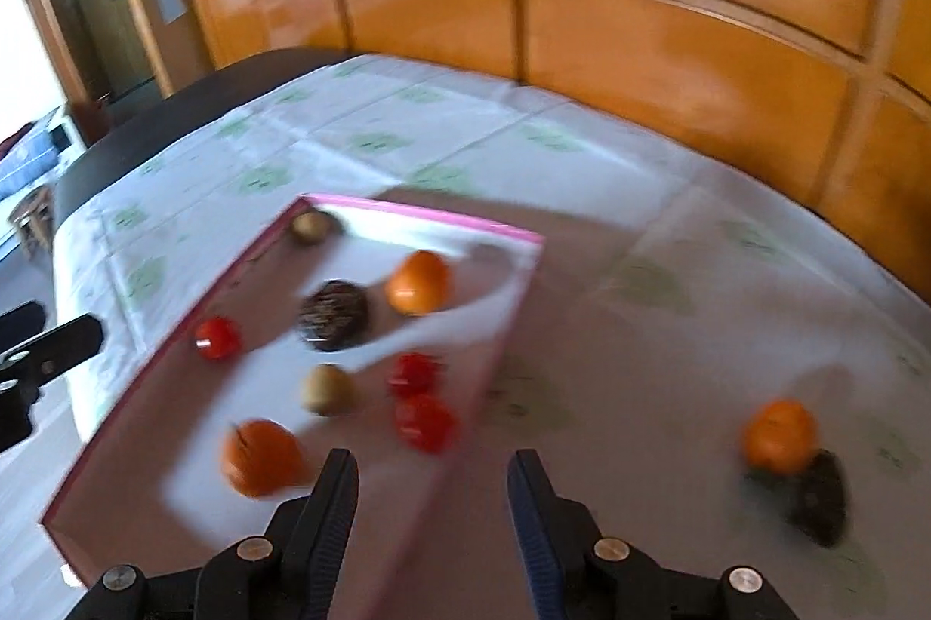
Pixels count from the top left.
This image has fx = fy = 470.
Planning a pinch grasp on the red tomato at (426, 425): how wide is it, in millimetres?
Something like 30 mm.
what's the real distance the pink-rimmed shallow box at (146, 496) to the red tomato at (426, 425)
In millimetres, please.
Straight line: 169 mm.
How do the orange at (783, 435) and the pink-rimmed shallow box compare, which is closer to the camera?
The orange sits closer.
